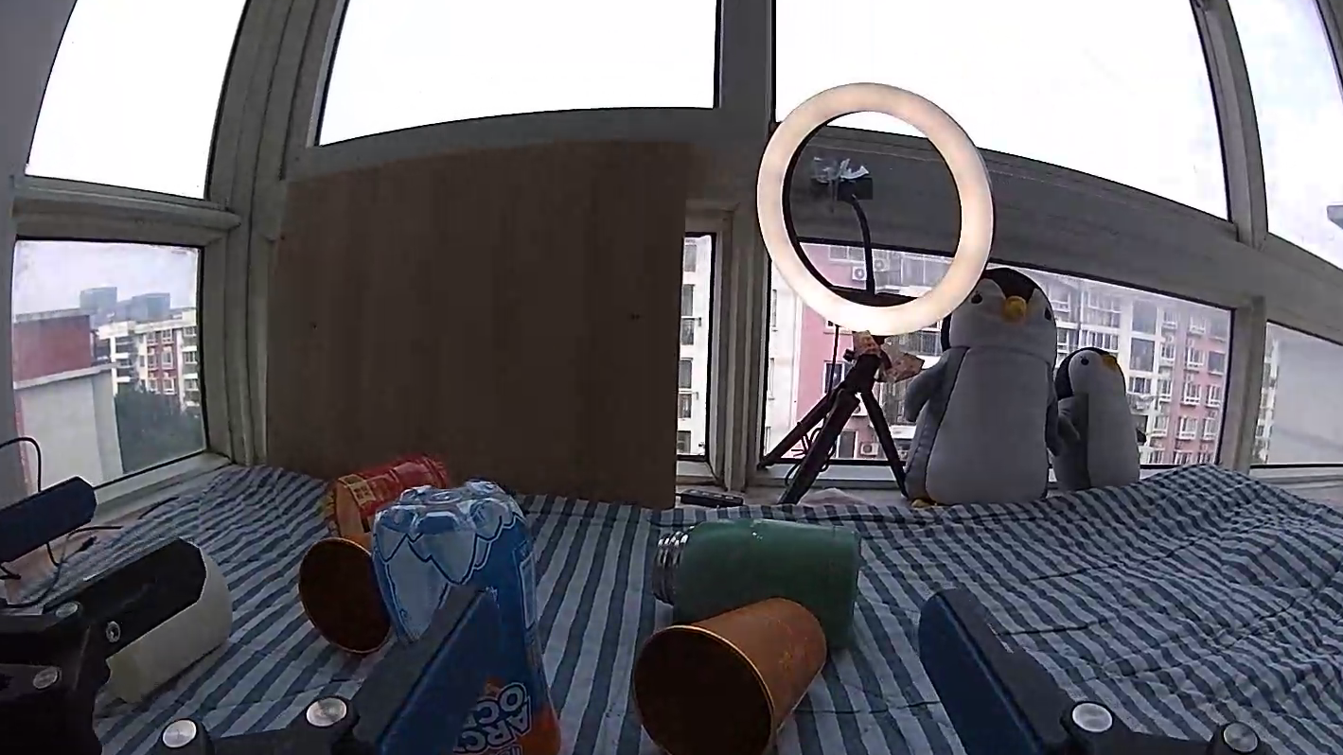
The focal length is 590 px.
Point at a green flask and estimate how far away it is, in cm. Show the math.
Pixel: (763, 565)
Endpoints: (675, 558), (858, 592)
Size in the image = √((858 - 675)² + (592 - 558)²) = 186 px
Physical size ≈ 11.0 cm
Distance = focal length × physical size / size in the image = 590 × 11.0 / 186 = 34.9 cm
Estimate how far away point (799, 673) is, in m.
0.25
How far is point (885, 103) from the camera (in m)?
0.46
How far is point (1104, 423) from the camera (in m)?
0.62
